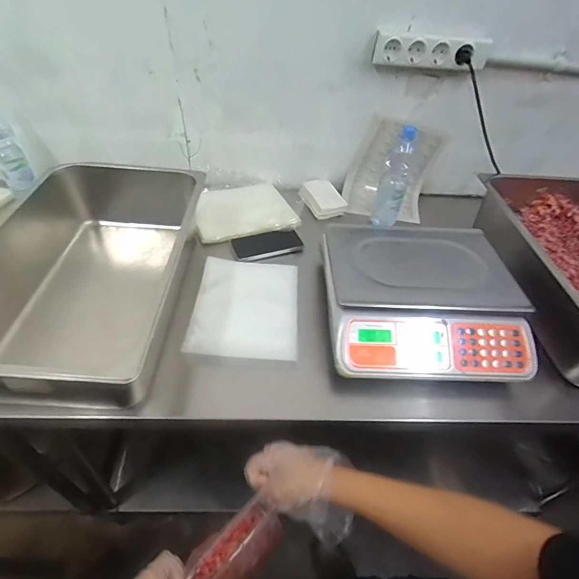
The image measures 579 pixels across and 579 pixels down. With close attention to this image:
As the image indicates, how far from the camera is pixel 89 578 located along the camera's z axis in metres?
1.036

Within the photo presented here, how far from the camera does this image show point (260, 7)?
0.698m

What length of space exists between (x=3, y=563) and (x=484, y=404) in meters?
1.323

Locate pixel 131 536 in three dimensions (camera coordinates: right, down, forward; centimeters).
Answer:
(-50.3, 78.4, 111.0)

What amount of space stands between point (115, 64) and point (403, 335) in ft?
2.599

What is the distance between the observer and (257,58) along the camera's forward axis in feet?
2.553

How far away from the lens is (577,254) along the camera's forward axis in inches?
29.04

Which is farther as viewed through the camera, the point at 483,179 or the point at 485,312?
the point at 483,179

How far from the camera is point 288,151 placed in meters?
0.942

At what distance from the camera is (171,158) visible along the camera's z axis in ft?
2.987

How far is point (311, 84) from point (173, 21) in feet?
1.003

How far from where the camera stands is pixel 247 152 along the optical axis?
0.937 m

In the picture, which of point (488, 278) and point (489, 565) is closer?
point (489, 565)

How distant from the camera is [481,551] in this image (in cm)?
31.1

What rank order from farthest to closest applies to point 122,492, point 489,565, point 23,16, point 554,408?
1. point 122,492
2. point 23,16
3. point 554,408
4. point 489,565

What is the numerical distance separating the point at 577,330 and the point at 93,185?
92.4 centimetres

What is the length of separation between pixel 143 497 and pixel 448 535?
1019mm

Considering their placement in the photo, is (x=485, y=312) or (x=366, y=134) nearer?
(x=485, y=312)

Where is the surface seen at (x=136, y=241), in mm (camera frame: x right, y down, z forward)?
(-348, -109, 809)

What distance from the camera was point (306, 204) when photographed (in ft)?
3.092

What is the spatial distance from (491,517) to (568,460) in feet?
2.963

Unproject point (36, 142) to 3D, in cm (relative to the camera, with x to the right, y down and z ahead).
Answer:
(-60.0, -34.7, 83.8)

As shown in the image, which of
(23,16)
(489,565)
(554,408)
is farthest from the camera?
(23,16)
